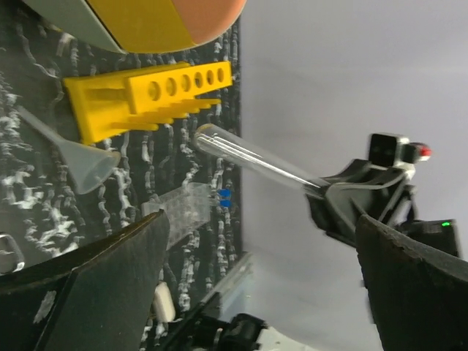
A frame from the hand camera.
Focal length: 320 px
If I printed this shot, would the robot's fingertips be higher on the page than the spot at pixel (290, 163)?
No.

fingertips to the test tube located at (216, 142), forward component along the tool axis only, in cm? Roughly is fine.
Still 7 cm.

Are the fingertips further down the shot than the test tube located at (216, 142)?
Yes.

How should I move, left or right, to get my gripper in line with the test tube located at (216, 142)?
The answer is left.

